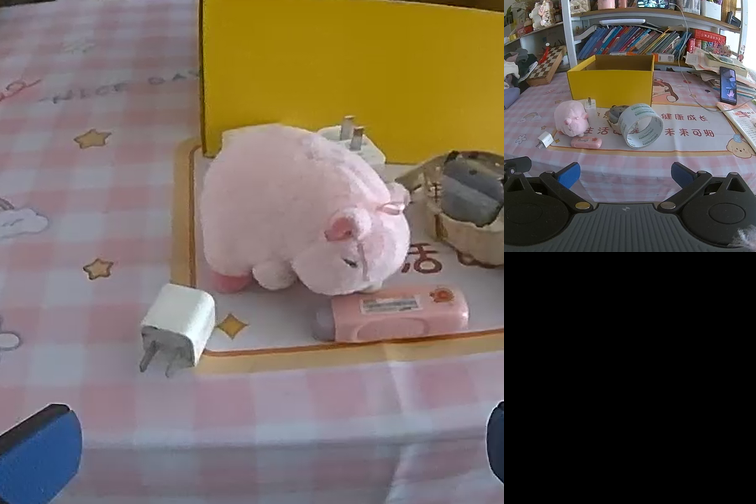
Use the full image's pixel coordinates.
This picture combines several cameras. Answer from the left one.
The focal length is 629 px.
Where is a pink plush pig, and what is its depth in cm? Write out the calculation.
Location: (306, 212)
Edge pixels: (198, 203), (406, 216)
Span in pixels = √((406 − 198)² + (216 − 203)²) = 208 px
Physical span ≈ 10.0 cm
Distance from the camera = focal length × physical span ÷ span in pixels = 629 × 10.0 ÷ 208 = 30.2 cm
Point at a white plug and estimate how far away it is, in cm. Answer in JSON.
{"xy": [175, 329], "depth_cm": 27.2}
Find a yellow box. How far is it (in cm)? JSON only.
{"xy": [385, 56], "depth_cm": 36.7}
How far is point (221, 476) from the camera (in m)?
0.270
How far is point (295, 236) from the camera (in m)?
0.282
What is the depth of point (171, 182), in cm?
39.8
